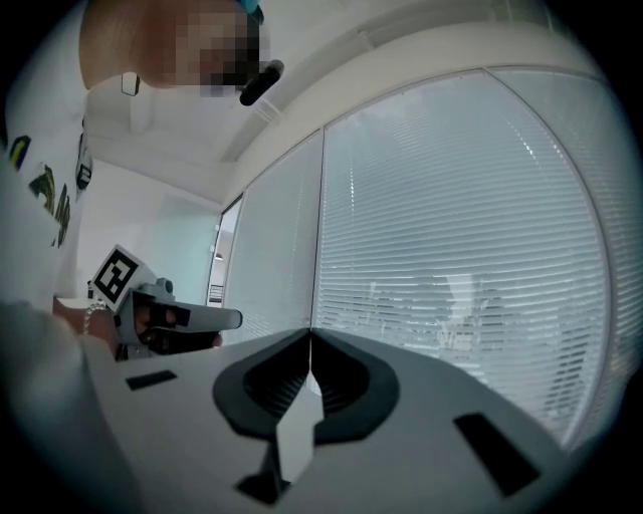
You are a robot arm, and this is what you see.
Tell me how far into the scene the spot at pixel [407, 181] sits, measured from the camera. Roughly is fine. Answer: about 51 centimetres
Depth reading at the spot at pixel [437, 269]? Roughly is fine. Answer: about 40 centimetres
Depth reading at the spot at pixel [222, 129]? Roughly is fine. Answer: about 174 centimetres
